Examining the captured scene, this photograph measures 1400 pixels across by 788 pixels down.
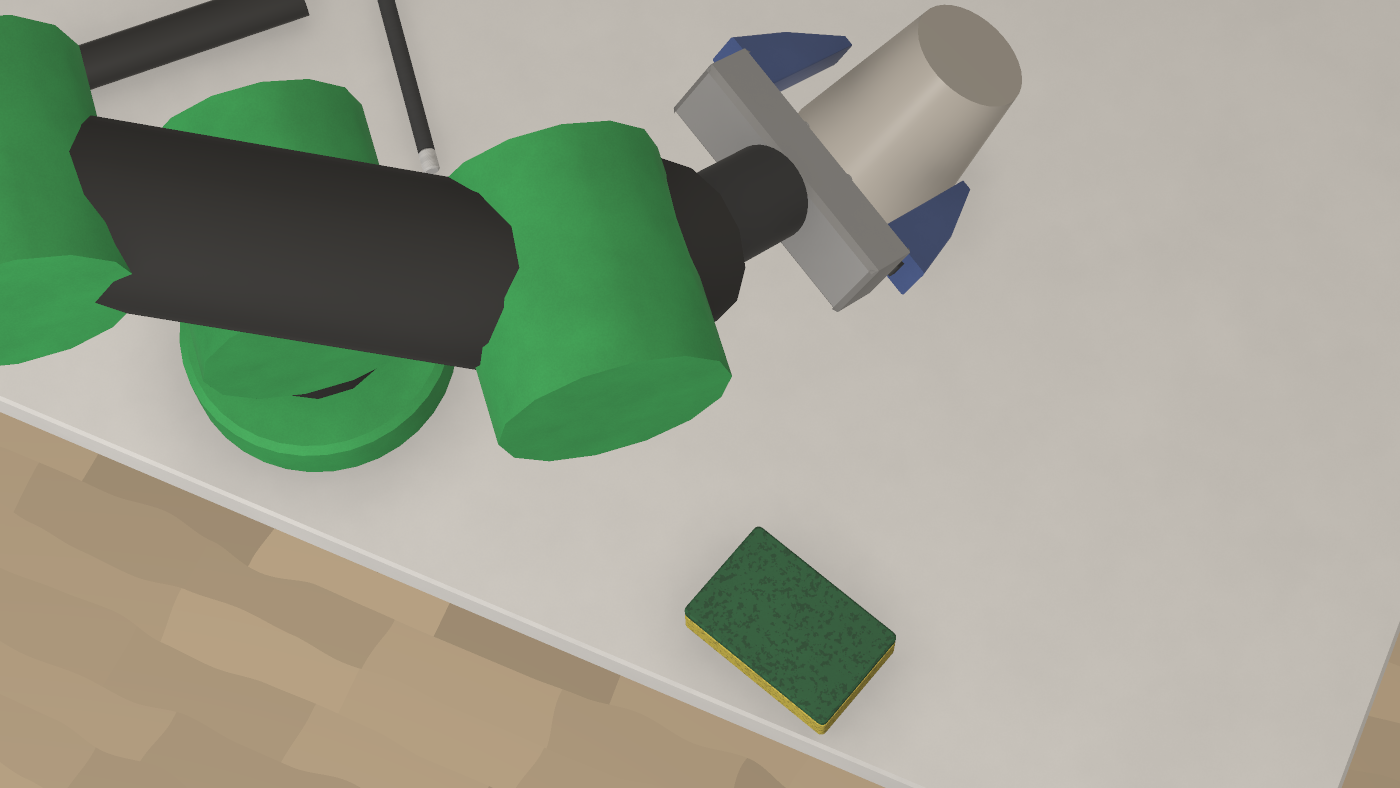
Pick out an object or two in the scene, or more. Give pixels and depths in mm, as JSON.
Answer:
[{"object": "cup", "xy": [918, 108], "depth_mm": 1512}]

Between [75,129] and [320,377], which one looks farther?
[320,377]

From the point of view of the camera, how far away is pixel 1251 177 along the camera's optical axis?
162.2 centimetres

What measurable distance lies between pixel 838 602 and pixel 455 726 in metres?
0.971

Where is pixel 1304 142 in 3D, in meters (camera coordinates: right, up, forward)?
(0.328, 0.136, 1.628)

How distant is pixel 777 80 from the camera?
149.9 cm

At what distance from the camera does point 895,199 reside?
5.084 feet

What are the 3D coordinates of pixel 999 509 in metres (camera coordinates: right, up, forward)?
(0.156, -0.060, 1.561)

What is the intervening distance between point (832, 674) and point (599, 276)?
0.294 meters

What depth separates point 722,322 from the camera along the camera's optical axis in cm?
159.8

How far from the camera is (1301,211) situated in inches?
63.56

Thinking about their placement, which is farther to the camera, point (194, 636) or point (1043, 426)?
point (194, 636)

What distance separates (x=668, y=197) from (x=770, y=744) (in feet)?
3.710

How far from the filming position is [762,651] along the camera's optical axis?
59.38 inches

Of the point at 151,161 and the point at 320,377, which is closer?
the point at 151,161

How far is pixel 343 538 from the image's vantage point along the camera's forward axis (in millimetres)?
1561

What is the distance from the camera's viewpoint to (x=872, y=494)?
1.564 meters

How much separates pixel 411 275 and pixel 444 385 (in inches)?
10.50
